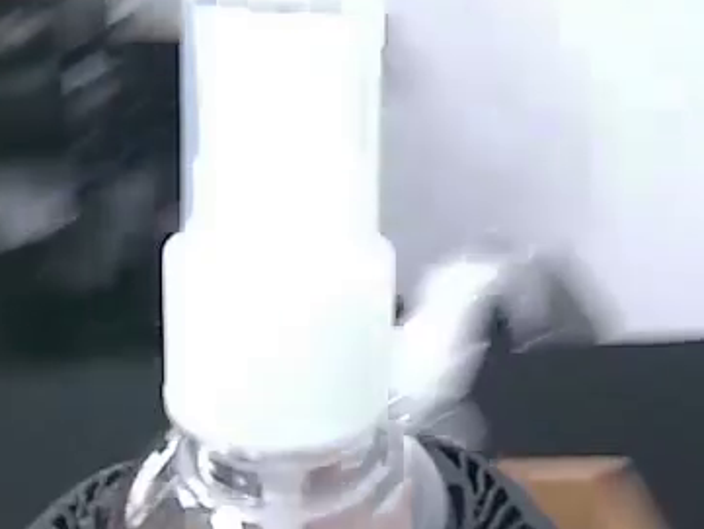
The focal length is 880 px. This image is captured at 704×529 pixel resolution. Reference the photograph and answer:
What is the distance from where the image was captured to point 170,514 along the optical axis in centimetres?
9.6

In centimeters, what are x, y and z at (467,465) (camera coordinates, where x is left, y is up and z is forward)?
(-1.5, -2.5, 11.1)

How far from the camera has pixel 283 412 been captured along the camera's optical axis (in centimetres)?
8.6

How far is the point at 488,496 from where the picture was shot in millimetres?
105

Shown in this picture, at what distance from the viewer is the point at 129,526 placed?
0.099 metres

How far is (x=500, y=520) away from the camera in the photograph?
0.102 m

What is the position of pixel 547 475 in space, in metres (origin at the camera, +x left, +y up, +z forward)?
(-0.074, -0.080, 0.335)

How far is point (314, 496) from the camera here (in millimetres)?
94

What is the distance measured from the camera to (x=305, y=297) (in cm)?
8.4

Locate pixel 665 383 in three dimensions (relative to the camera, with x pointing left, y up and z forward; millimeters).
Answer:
(-157, -60, 445)

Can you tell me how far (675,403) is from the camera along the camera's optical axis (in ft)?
1.415

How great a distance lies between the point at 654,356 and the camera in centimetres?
46.5
